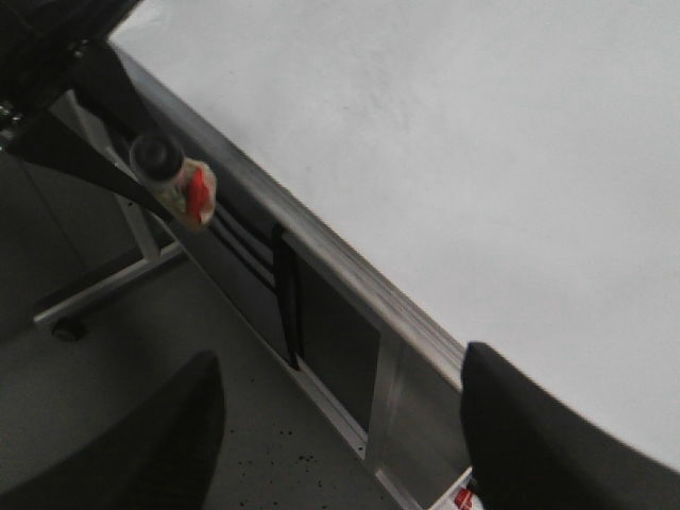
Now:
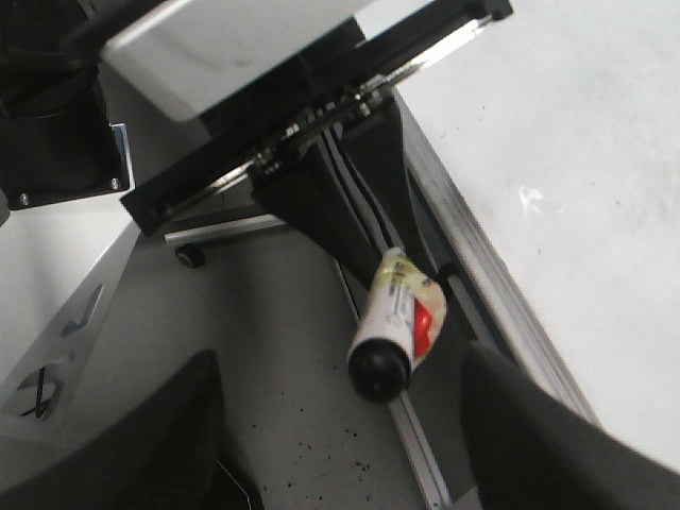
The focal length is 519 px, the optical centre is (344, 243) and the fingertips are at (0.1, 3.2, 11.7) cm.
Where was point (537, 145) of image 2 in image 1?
[280, 86]
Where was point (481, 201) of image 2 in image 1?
[257, 148]
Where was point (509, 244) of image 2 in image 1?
[286, 173]
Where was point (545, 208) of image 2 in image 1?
[300, 134]
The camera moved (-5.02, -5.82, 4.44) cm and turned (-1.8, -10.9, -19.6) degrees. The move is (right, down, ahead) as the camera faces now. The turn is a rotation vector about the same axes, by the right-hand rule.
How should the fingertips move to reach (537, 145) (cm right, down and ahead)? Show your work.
Same point in image 1: (280, 86)
Lens distortion: small
With the camera's turn undone = (280, 86) rotated by (1.8, 10.9, 19.6) degrees = (437, 72)
Parallax in x = 437 - 537 = -100 px
Pixels from centre = 437 - 344 = 93 px
Depth = (focal length * move right - pixels from centre * move ahead) / parallax = (519 * (-5.02) - 93 * 4.44) / (-100) = (-2605.38 - 412.92) / (-100) = -3018.3 / (-100) = 30.2 cm
Right of the camera = (x - centre x) * depth / focal length = (537 - 344) * 30.2 / 519 = 11.2 cm
Down from the camera = (y - centre y) * depth / focal length = (145 - 243) * 30.2 / 519 = -5.7 cm
From the fingertips = (right, down, depth) - fingertips = (11.2, -5.7, 30.2) - (0.1, 3.2, 11.7) = (11.1, -8.9, 18.5) cm
Between the fingers? no
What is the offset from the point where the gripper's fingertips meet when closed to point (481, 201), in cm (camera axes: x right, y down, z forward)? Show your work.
Same point in image 1: (257, 148)
Lens distortion: small
With the camera's turn undone = (257, 148) rotated by (1.8, 10.9, 19.6) degrees = (394, 125)
Parallax in x = 394 - 481 = -87 px
Pixels from centre = 394 - 344 = 50 px
Depth = (focal length * move right - pixels from centre * move ahead) / parallax = (519 * (-5.02) - 50 * 4.44) / (-87) = (-2605.38 - 222) / (-87) = -2827.38 / (-87) = 32.5 cm
Right of the camera = (x - centre x) * depth / focal length = (481 - 344) * 32.5 / 519 = 8.6 cm
Down from the camera = (y - centre y) * depth / focal length = (201 - 243) * 32.5 / 519 = -2.6 cm
From the fingertips = (right, down, depth) - fingertips = (8.6, -2.6, 32.5) - (0.1, 3.2, 11.7) = (8.5, -5.8, 20.8) cm
Between the fingers? no
